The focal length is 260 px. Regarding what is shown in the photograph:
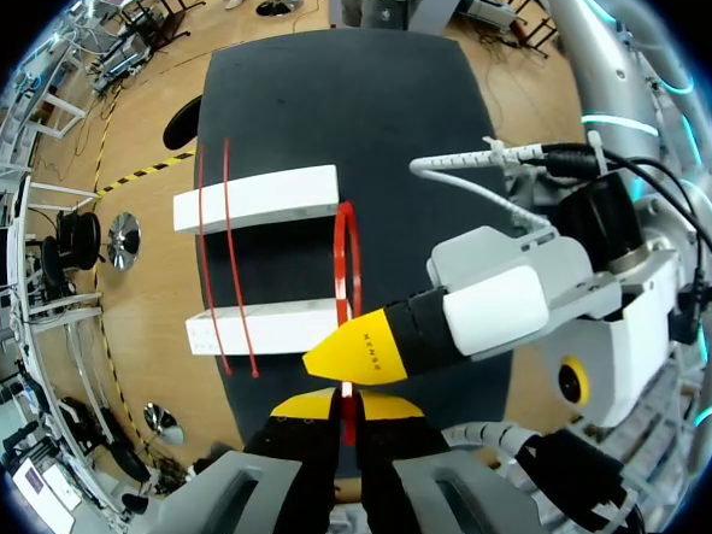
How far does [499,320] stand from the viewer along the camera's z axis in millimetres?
68

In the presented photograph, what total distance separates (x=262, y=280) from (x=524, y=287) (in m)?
0.464

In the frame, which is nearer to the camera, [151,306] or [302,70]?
[302,70]

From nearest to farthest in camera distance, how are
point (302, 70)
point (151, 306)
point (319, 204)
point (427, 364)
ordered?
point (427, 364) → point (319, 204) → point (302, 70) → point (151, 306)

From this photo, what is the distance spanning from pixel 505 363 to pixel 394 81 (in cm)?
72.4

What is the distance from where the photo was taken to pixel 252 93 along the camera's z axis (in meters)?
0.448

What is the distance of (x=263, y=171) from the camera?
0.459 meters

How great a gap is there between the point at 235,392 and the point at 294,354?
6.86 inches

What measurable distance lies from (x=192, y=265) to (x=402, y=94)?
4.205ft

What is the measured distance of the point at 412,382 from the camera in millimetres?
504

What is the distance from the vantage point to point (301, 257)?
47.4cm

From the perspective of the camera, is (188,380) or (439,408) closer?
(439,408)

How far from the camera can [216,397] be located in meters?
1.226

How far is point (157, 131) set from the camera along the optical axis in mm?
1123

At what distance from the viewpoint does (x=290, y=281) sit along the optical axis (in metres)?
0.473

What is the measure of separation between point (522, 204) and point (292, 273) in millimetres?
1167

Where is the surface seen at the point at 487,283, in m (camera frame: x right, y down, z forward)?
(0.040, 0.005, 0.070)

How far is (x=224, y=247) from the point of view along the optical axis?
0.458 m

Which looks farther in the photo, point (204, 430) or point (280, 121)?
point (204, 430)

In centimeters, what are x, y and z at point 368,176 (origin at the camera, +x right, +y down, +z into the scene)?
(2.4, -17.8, 48.0)

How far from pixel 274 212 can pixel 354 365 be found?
33.4cm

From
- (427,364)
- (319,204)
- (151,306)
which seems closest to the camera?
(427,364)

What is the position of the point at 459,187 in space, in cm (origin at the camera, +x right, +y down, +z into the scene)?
(22.1, -17.2, 49.7)
